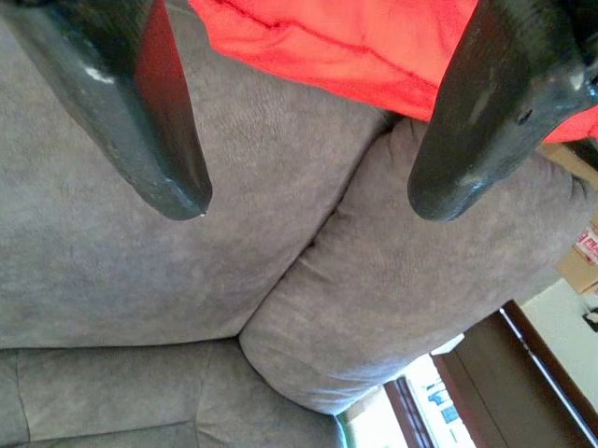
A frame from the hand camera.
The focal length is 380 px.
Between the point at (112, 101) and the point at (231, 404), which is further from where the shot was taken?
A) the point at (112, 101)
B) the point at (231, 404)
B
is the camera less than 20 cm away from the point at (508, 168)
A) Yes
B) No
A
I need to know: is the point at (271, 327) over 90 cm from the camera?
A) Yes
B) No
B
